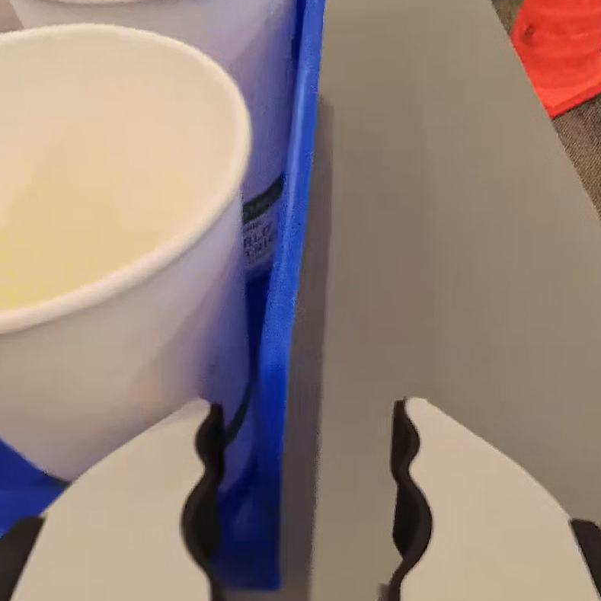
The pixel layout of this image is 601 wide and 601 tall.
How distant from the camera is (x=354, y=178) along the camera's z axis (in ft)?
0.999

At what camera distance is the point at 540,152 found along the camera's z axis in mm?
309

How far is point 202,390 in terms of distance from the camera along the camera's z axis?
0.444 feet

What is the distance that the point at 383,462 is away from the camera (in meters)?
0.197

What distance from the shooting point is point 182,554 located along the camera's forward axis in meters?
0.080

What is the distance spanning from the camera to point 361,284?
257mm
